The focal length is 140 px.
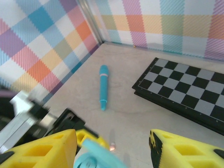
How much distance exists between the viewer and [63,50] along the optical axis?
0.768 m

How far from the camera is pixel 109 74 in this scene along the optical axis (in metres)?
0.684

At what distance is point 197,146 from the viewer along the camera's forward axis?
66 millimetres

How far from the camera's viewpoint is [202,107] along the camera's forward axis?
15.54 inches

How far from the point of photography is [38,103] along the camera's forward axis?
165 millimetres

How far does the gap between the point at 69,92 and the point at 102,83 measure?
202 mm

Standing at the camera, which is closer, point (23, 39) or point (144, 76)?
point (144, 76)

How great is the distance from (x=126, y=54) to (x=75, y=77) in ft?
1.009

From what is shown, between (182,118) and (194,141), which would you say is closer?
(194,141)

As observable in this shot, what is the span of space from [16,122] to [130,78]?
517mm

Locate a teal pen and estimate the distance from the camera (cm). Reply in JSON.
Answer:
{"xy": [104, 87], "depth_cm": 59.6}

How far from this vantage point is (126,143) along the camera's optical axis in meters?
0.447

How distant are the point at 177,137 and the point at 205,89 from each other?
435 mm

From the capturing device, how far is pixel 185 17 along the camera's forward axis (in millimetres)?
497

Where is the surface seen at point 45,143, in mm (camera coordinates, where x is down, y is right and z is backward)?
(30, -34, -70)

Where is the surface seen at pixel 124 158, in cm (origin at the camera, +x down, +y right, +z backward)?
(22.9, 4.3, -42.1)

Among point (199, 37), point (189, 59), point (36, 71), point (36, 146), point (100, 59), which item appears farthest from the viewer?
point (100, 59)

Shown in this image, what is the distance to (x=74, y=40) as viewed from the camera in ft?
2.633
